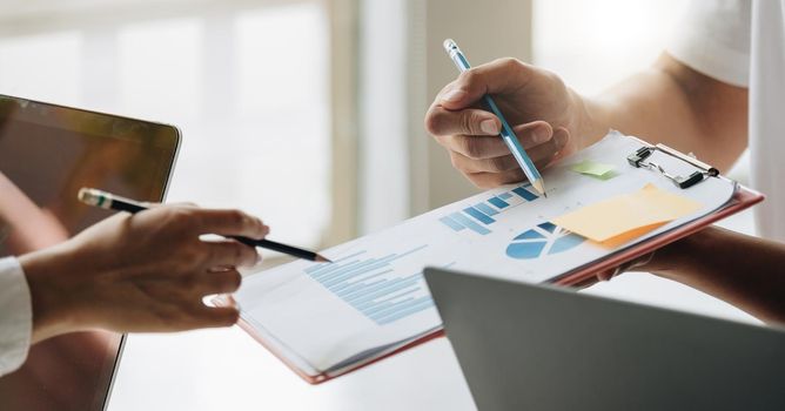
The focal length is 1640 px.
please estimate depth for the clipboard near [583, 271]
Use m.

0.903 m

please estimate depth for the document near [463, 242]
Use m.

0.977 m

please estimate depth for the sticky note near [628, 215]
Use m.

0.946 m

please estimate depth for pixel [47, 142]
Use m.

0.952 m

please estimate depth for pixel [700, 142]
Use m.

1.334 m

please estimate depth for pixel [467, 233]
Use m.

0.989 m

